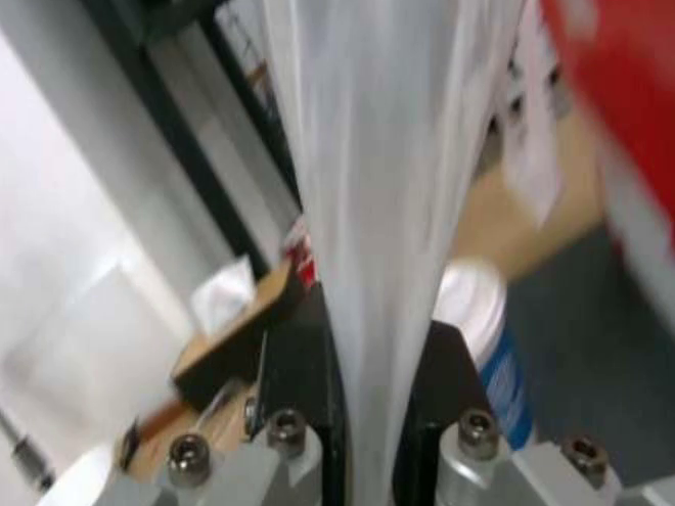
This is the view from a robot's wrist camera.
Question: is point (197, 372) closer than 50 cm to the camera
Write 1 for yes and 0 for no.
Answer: 0

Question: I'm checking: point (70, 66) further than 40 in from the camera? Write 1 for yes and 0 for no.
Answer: 0

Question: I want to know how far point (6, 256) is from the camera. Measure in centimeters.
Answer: 83.7 cm from the camera.

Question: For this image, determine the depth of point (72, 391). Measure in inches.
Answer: It's 36.9 in away.

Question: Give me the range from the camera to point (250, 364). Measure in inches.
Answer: 30.2 in or so.

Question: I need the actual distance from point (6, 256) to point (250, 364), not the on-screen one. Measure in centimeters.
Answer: approx 46.3 cm

